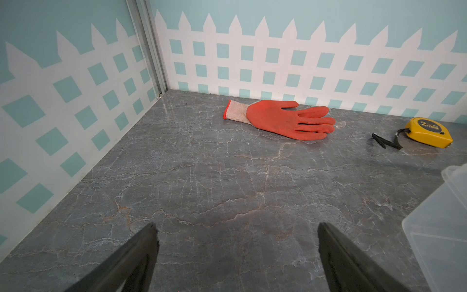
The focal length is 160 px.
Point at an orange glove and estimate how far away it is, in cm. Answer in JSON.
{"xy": [265, 114], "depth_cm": 34.6}
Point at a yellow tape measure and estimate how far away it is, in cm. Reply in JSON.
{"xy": [424, 130], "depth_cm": 30.8}
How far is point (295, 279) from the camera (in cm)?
16.6
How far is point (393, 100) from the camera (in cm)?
40.3
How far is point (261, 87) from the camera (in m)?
0.441
